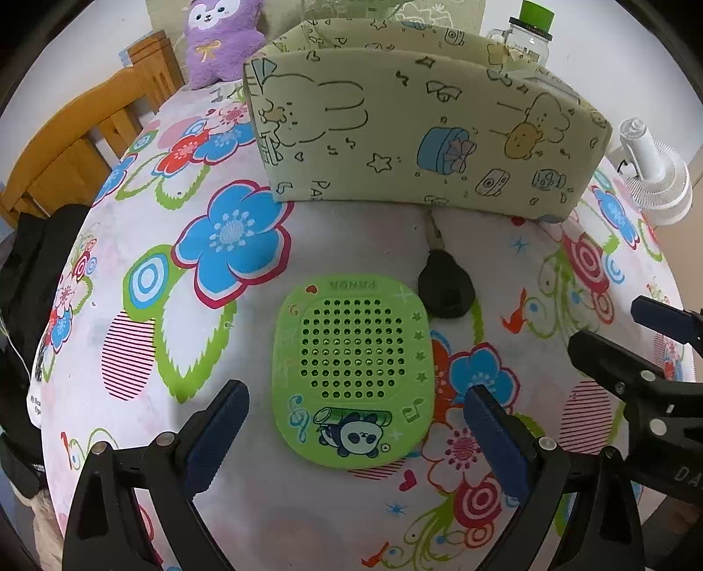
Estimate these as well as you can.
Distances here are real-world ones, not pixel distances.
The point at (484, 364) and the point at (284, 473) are 111 mm apart.
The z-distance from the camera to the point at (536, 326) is 131 mm.
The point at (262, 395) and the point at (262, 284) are 58 mm apart.
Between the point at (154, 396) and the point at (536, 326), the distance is 222 mm.
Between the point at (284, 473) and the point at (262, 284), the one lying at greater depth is the point at (262, 284).
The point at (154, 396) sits 115 mm from the camera.
